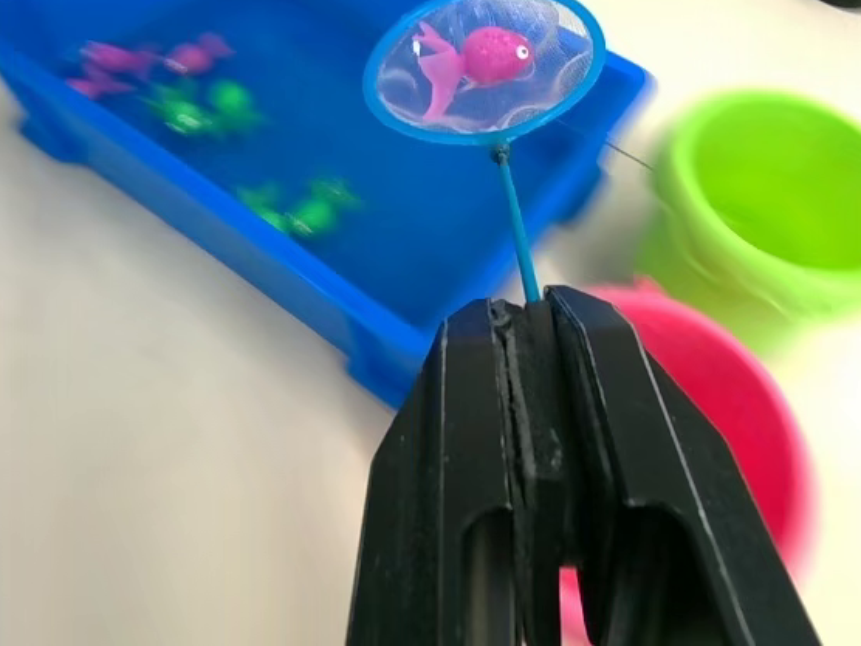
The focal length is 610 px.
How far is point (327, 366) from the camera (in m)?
0.280
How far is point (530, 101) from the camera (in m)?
0.184
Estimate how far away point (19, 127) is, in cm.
32.1
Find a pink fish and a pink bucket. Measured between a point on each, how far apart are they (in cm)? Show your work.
Pink fish: at (493, 56), depth ≈ 19.4 cm
Pink bucket: at (734, 391), depth ≈ 21.7 cm
Offset across the image ≈ 14.2 cm
Depth offset = 21.7 - 19.4 = 2.3 cm
Straight-line distance = sqrt(offset across the image^2 + depth offset^2) = sqrt(14.2^2 + 2.3^2) = 14.4 cm
